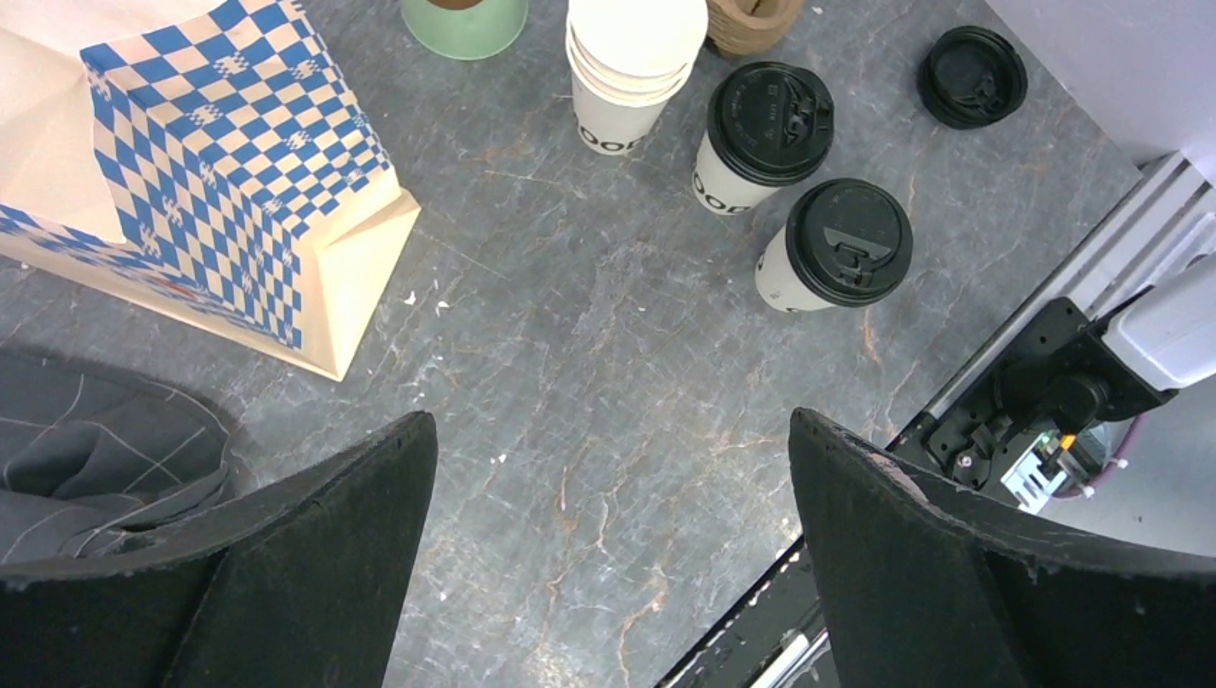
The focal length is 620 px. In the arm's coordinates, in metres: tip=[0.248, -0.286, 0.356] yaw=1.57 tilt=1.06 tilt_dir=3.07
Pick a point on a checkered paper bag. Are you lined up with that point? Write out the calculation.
Checkered paper bag: at (204, 197)
Going straight down, the gripper lands at: (560, 444)
Gap right in the image ~ -0.170 m
Gap up in the image ~ 0.108 m
Image right, in the arm's axes = (cos(yaw), sin(yaw)) = (cos(1.57), sin(1.57)) = (0.001, 1.000)
Image up, in the arm's axes = (-sin(yaw), cos(yaw)) = (-1.000, 0.001)
Move = gap right * image right + gap up * image up = -0.170 * (0.001, 1.000) + 0.108 * (-1.000, 0.001) = (-0.108, -0.170) m
Goal = tip + move = (0.248, -0.286) + (-0.108, -0.170) = (0.140, -0.456) m
Length of the move = sqrt((-0.108)**2 + (-0.170)**2) = 0.201 m
Lined up (within 0.02 m)? 0.201 >= 0.02, so no
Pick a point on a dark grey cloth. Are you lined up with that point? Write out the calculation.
Dark grey cloth: at (112, 443)
Going straight down, the gripper lands at: (560, 444)
Gap right in the image ~ -0.300 m
Gap up in the image ~ 0.001 m
Image right, in the arm's axes = (cos(yaw), sin(yaw)) = (cos(1.57), sin(1.57)) = (0.001, 1.000)
Image up, in the arm's axes = (-sin(yaw), cos(yaw)) = (-1.000, 0.001)
Move = gap right * image right + gap up * image up = -0.300 * (0.001, 1.000) + 0.001 * (-1.000, 0.001) = (-0.001, -0.300) m
Goal = tip + move = (0.248, -0.286) + (-0.001, -0.300) = (0.247, -0.586) m
Length of the move = sqrt((-0.001)**2 + (-0.300)**2) = 0.300 m
Lined up (within 0.02 m)? 0.300 >= 0.02, so no
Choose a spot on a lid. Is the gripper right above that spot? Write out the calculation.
Lid: at (770, 103)
Going straight down, the gripper lands at: (560, 444)
Gap right in the image ~ 0.135 m
Gap up in the image ~ 0.225 m
Image right, in the arm's axes = (cos(yaw), sin(yaw)) = (cos(1.57), sin(1.57)) = (0.001, 1.000)
Image up, in the arm's axes = (-sin(yaw), cos(yaw)) = (-1.000, 0.001)
Move = gap right * image right + gap up * image up = 0.135 * (0.001, 1.000) + 0.225 * (-1.000, 0.001) = (-0.225, 0.135) m
Goal = tip + move = (0.248, -0.286) + (-0.225, 0.135) = (0.023, -0.151) m
Length of the move = sqrt((-0.225)**2 + 0.135**2) = 0.262 m
Lined up (within 0.02 m)? 0.262 >= 0.02, so no
